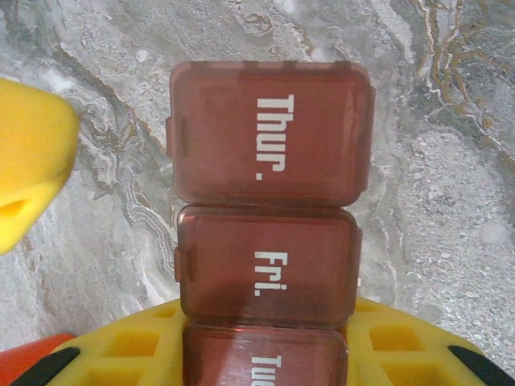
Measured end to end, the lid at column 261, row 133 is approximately 4.1 cm.
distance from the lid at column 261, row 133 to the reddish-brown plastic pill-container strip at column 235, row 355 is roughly 5.0 cm
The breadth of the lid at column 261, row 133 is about 2.7 cm.
